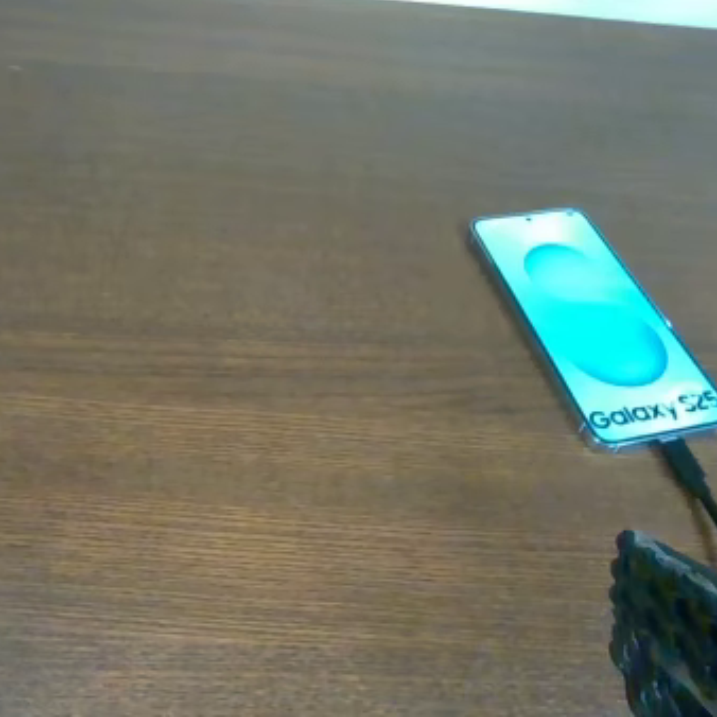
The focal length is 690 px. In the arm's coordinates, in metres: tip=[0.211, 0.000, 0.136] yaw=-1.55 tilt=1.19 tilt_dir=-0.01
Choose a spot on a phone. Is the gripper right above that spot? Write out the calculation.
Phone: at (645, 397)
Going straight down, the gripper lands: below the picture
Offset right in the picture ≈ 0.168 m
Offset up in the picture ≈ 0.146 m
Picture right, in the arm's axes = (cos(yaw), sin(yaw)) = (cos(-1.55), sin(-1.55)) = (0.021, -1.000)
Picture up, in the arm's axes = (-sin(yaw), cos(yaw)) = (1.000, 0.021)
Move = offset right × picture right + offset up × picture up = 0.168 × (0.021, -1.000) + 0.146 × (1.000, 0.021) = (0.150, -0.165) m
Target = tip + move = (0.211, 0.000) + (0.150, -0.165) = (0.361, -0.165) m
Distance to move = √(0.150² + (-0.165)²) = 0.223 m
Lined up (within 0.02 m)? 0.223 ≥ 0.02, so no
